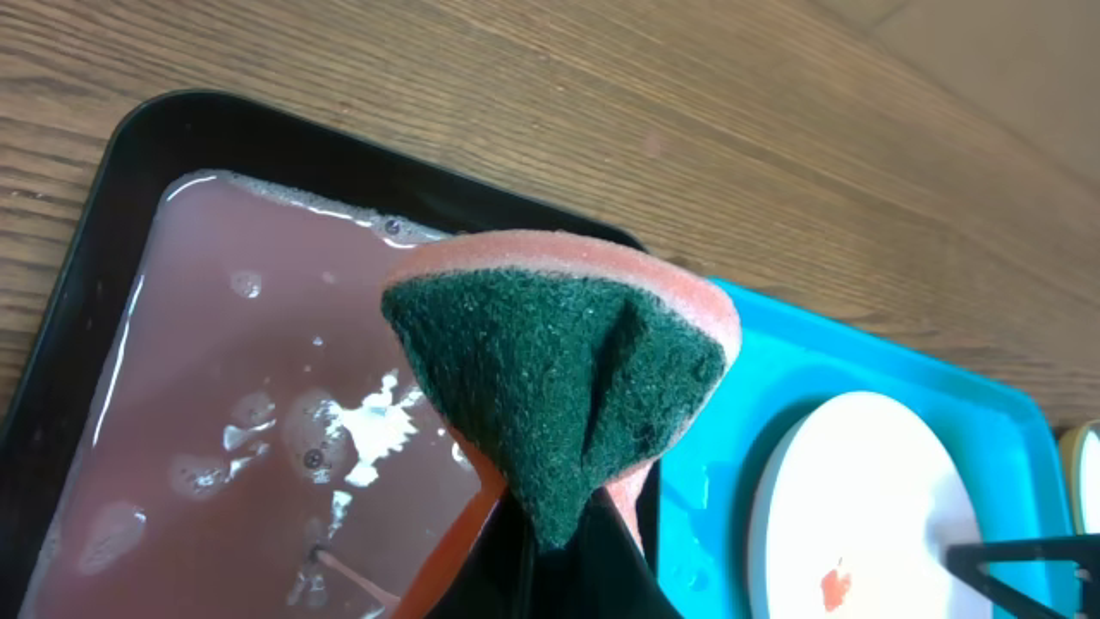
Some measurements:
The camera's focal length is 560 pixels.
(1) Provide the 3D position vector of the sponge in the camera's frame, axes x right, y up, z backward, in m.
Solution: [0.003, -0.004, -0.077]
